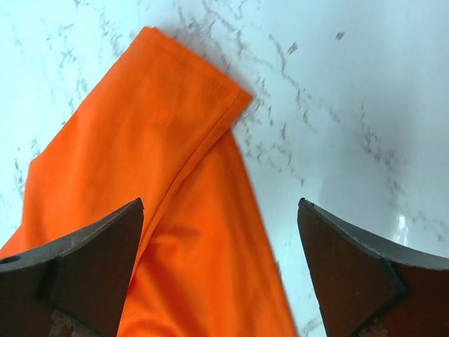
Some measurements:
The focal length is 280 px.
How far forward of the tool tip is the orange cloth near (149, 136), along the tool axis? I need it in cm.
6.6
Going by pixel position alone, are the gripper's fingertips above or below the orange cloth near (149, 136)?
below
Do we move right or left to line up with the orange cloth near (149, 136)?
left
